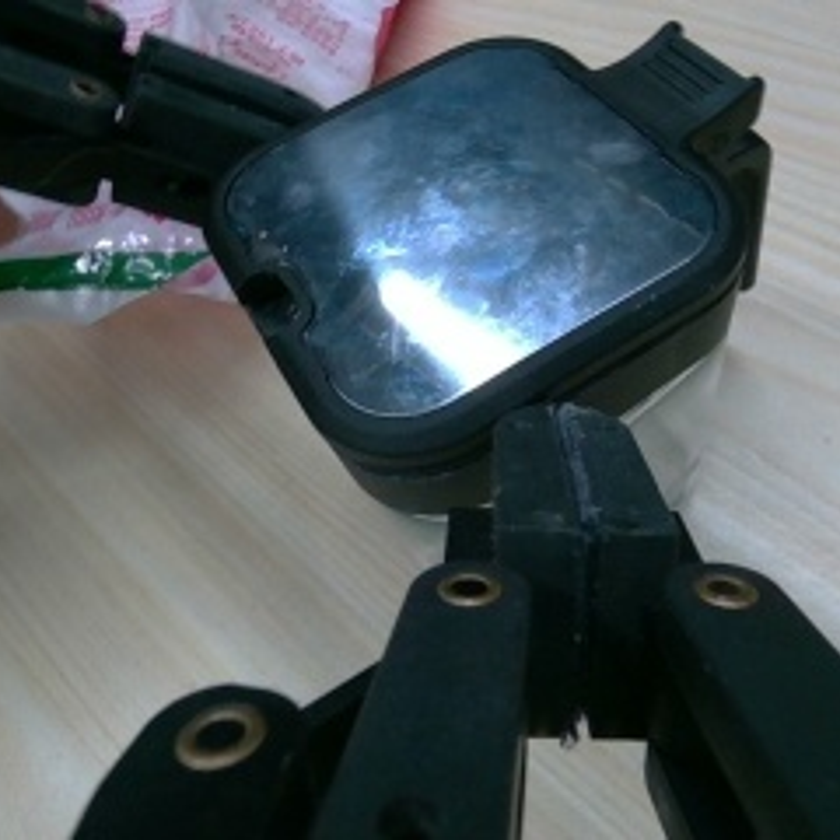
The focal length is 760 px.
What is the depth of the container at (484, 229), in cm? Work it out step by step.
True span ≈ 9.2 cm
Opposite edges: (285, 373), (759, 102)
Span in the image = sqrt((759 - 285)^2 + (373 - 102)^2) = 546 px
Distance = focal length * true span / span in the image = 760 * 9.2 / 546 = 12.8 cm
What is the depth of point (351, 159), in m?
0.129
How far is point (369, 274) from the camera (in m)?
0.118
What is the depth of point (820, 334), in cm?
20.2
